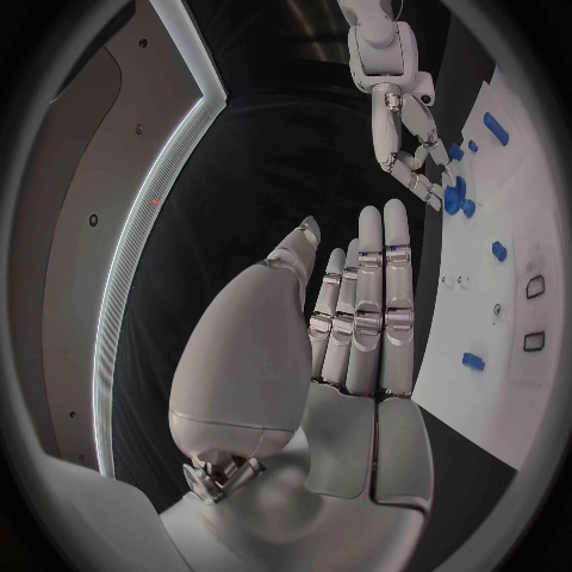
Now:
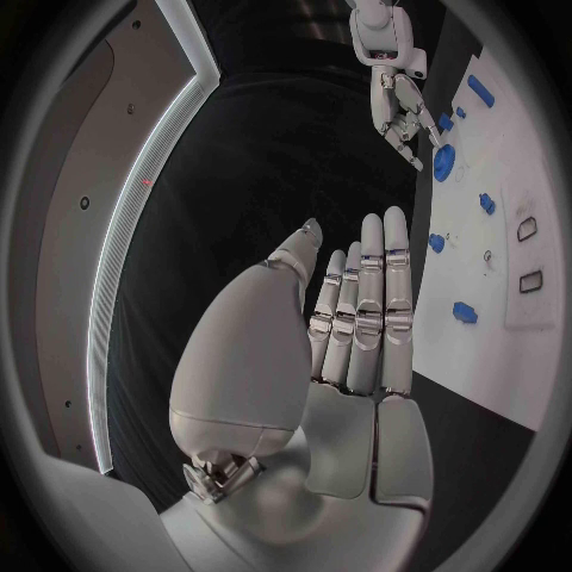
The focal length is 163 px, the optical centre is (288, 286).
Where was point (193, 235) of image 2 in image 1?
[201, 258]
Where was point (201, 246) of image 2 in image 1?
[210, 270]
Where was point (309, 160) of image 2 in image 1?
[316, 185]
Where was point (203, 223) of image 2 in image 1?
[211, 247]
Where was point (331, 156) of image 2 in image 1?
[339, 181]
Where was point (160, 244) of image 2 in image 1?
[167, 265]
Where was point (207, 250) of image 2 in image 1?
[216, 275]
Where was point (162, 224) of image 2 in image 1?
[170, 245]
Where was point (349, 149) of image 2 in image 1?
[356, 173]
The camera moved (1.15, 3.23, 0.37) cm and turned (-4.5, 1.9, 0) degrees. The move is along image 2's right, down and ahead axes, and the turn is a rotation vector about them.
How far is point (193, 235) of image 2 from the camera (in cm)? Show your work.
Match in image 1: (201, 258)
Lens distortion: too large to triangulate
Depth by eye ~ 67.8 cm
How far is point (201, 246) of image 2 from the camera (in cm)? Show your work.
Match in image 1: (210, 270)
Lens distortion: too large to triangulate
Depth by eye ~ 65.8 cm
